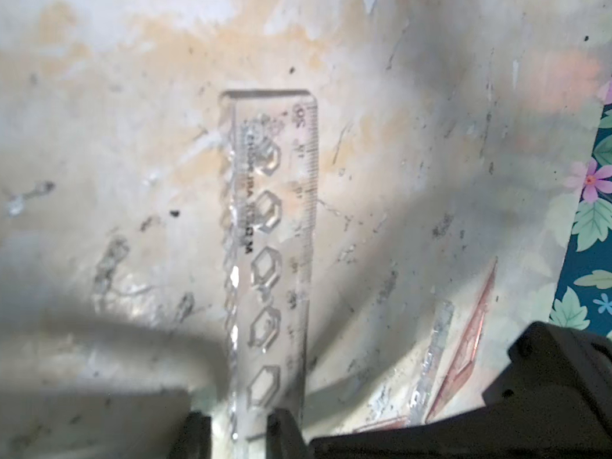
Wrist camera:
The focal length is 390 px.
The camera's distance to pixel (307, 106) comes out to 10.2 centimeters.
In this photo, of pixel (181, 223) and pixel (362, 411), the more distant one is pixel (362, 411).
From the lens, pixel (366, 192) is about 13.6 centimeters away.
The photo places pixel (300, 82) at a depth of 9.8 centimeters.
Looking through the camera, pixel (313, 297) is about 12.6 centimeters away.
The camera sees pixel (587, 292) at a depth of 69.8 centimeters.
